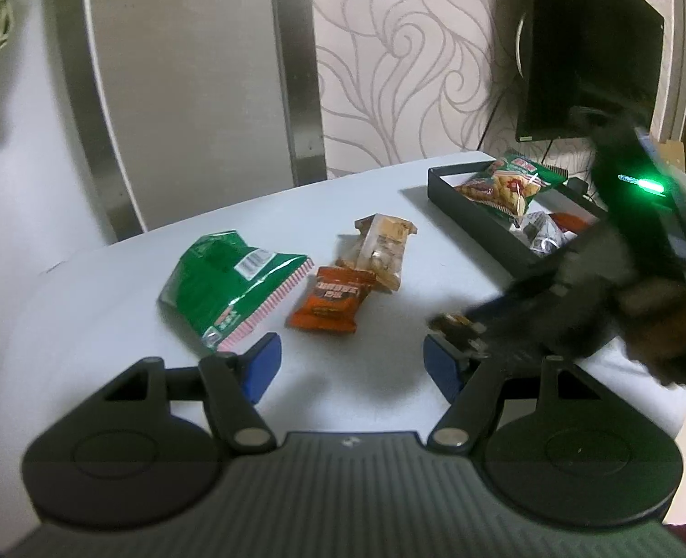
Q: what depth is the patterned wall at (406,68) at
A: 536 mm
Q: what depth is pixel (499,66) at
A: 585 mm
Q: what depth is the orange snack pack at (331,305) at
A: 267 mm
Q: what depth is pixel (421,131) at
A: 631 mm
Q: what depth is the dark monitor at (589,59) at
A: 545 mm
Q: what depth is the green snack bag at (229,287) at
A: 244 mm
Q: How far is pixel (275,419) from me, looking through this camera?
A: 215 mm
